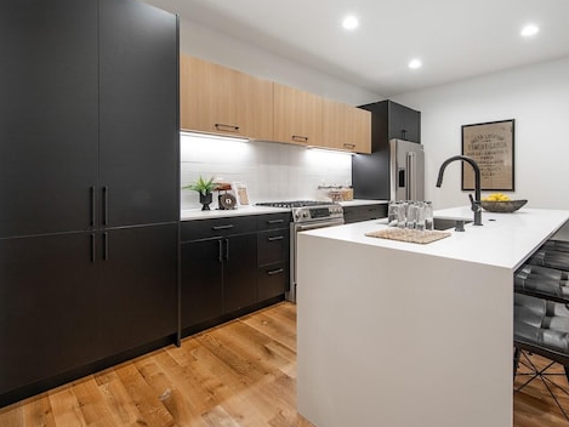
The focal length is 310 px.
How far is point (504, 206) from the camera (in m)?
2.53
